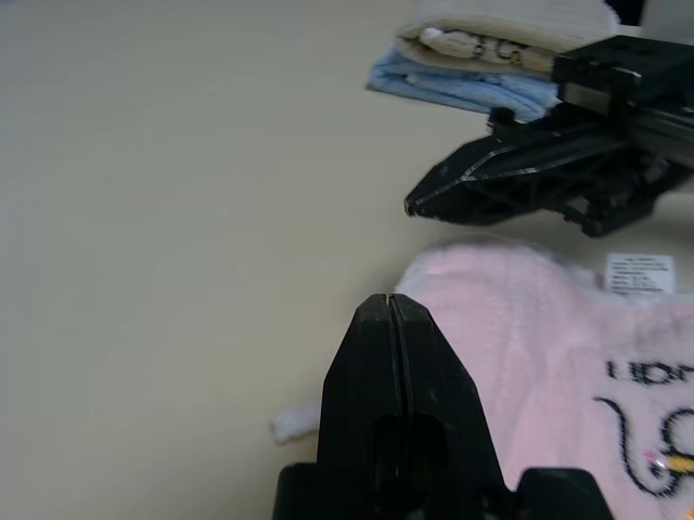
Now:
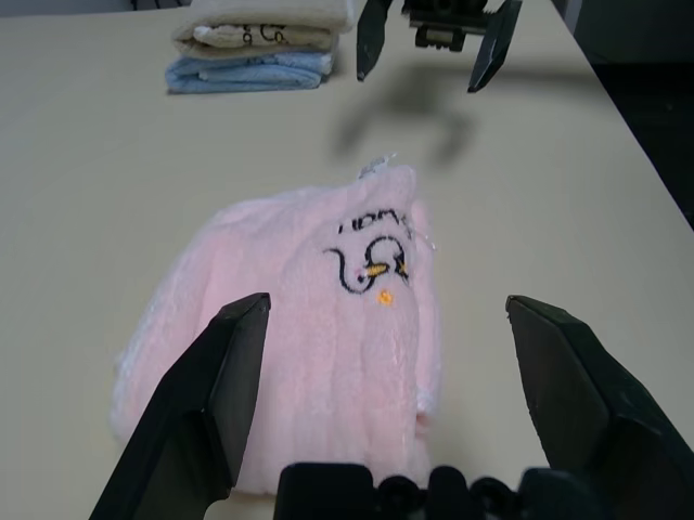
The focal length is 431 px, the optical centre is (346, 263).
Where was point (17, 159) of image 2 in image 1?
[213, 124]
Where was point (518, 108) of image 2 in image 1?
out of view
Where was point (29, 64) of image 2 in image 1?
[241, 27]
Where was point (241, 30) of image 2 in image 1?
[475, 41]
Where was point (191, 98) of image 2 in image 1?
[391, 99]
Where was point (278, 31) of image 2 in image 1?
[516, 51]
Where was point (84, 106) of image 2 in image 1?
[282, 82]
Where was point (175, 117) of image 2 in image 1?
[371, 117]
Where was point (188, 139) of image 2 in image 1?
[382, 147]
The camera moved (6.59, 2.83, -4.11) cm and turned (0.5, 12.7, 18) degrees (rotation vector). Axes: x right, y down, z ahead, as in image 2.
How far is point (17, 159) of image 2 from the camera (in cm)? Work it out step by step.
Match in image 1: (213, 124)
Lens distortion: small
Without the rotation = (213, 124) rotated by (-0.5, -12.7, -18) degrees = (59, 182)
Parallax in x = 59 − 17 = 42 px
Pixels from centre = 59 − 346 = -287 px
Depth = (focal length × move right − pixels from centre × move ahead) ÷ parallax = (431 × 6.59 − (-287) × (-4.11)) ÷ 42 = (2840.29 − 1179.57) ÷ 42 = 1660.72 ÷ 42 = 39.5 cm
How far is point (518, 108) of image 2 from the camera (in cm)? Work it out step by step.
Match in image 1: out of view, so can't triangulate
Estimated depth ≈ 37.3 cm
